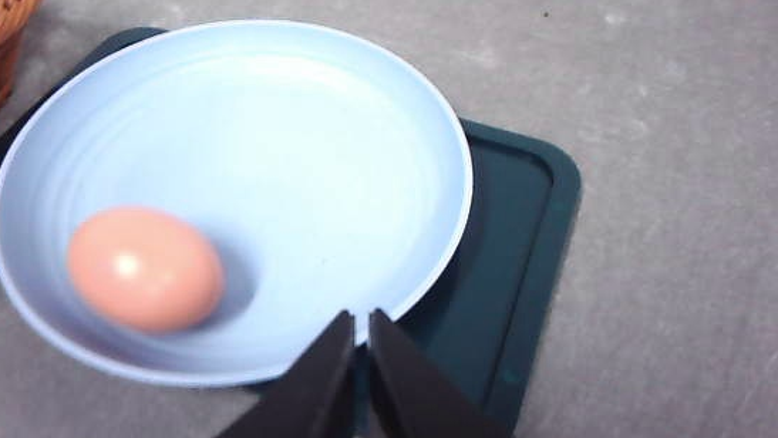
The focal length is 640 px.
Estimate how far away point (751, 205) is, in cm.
29.9
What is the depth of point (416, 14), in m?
0.394
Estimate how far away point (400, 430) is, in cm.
8.0
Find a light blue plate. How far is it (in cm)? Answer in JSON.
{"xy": [288, 137], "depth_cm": 31.6}
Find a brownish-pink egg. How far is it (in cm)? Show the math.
Location: (142, 268)
Opposite edges: (70, 244), (220, 294)
Span in pixels = sqrt((220 - 70)^2 + (294 - 244)^2) = 158 px
True span: about 5.6 cm
Distance from the camera = focal length * true span / span in pixels = 640 * 5.6 / 158 = 22.7 cm
